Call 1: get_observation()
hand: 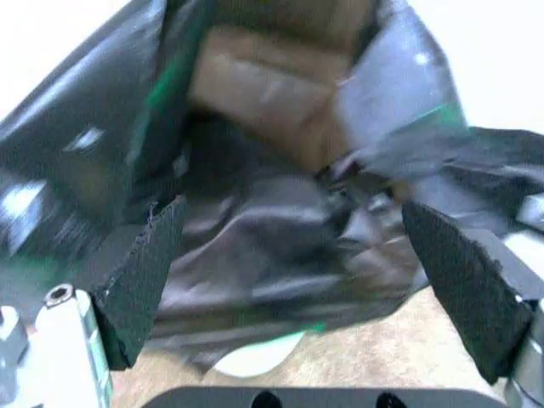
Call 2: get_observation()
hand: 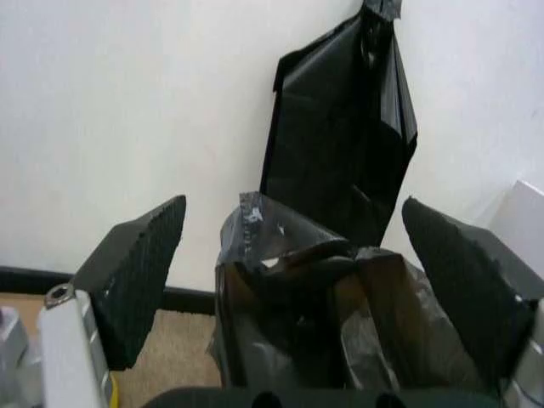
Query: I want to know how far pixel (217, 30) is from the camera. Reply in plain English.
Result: Relative to the camera, pixel (217, 30) sits at a depth of 455 millimetres.
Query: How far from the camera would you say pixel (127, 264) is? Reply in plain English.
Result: Seen from the camera, pixel (127, 264) lies at a depth of 79 millimetres.
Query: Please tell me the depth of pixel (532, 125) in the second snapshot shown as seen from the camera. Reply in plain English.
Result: From the look of it, pixel (532, 125) in the second snapshot shown is 632 millimetres from the camera.
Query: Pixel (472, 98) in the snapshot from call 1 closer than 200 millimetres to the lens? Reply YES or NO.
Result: NO
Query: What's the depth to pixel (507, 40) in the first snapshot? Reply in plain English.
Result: The camera is separated from pixel (507, 40) in the first snapshot by 509 millimetres.
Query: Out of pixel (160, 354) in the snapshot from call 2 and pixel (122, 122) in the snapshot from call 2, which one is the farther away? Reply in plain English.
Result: Of pixel (160, 354) in the snapshot from call 2 and pixel (122, 122) in the snapshot from call 2, the one with the larger depth is pixel (160, 354) in the snapshot from call 2.
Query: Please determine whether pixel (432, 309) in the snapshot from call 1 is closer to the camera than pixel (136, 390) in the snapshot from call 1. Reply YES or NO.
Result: NO
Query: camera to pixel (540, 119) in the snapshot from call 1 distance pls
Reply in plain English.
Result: Seen from the camera, pixel (540, 119) in the snapshot from call 1 lies at a depth of 484 millimetres.
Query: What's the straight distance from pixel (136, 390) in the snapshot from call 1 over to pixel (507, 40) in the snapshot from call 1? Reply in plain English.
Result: In the real scene, pixel (136, 390) in the snapshot from call 1 and pixel (507, 40) in the snapshot from call 1 are separated by 772 millimetres, point to point.
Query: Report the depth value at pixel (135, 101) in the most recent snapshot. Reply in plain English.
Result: Measured from the camera, pixel (135, 101) in the most recent snapshot is 473 millimetres away.
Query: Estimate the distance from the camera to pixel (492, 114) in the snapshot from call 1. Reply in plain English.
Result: The distance between the lens and pixel (492, 114) in the snapshot from call 1 is 546 millimetres.
